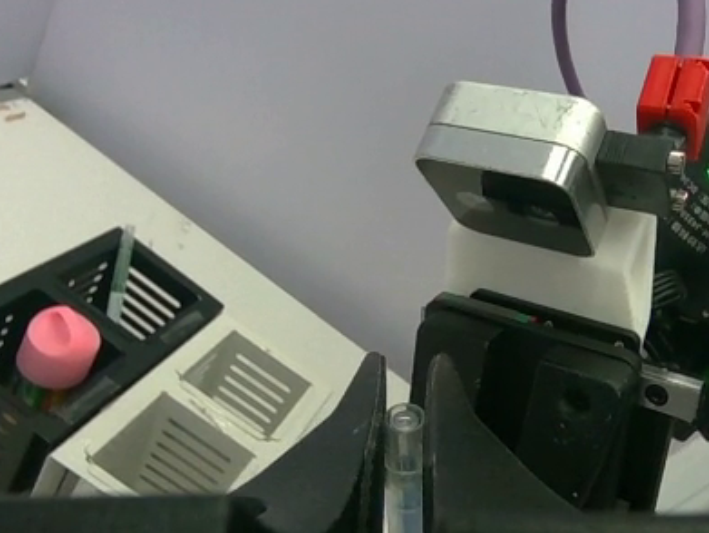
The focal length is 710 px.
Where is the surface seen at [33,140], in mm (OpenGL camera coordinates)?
(-356, 140, -842)

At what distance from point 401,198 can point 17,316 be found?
1.388 ft

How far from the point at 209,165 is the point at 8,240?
25.2cm

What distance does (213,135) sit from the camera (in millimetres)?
869

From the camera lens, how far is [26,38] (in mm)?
899

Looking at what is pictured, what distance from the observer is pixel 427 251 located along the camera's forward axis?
0.809 metres

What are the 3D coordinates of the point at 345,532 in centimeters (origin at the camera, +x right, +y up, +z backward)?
(-0.1, -2.5, -6.7)

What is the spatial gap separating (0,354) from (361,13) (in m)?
0.471

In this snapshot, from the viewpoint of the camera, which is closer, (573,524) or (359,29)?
(573,524)

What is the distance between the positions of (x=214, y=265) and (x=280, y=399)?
0.291 metres

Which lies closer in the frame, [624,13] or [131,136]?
[624,13]

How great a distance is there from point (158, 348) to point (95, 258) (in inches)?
3.72

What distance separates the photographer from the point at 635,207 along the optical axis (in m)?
0.166

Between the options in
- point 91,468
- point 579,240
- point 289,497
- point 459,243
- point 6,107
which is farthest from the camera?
point 6,107

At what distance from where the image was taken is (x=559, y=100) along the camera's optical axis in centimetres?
15.6

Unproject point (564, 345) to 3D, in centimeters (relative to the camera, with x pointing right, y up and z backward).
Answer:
(5.3, -2.0, -17.3)

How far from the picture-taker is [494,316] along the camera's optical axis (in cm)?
18.6

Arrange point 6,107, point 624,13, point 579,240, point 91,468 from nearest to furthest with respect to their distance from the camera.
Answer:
point 579,240 → point 91,468 → point 624,13 → point 6,107

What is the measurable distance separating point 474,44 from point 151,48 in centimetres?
38.9

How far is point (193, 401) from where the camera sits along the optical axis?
0.490 meters

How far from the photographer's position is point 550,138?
6.01 inches

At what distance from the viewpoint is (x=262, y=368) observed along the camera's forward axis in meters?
0.570

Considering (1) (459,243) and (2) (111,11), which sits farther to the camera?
(2) (111,11)
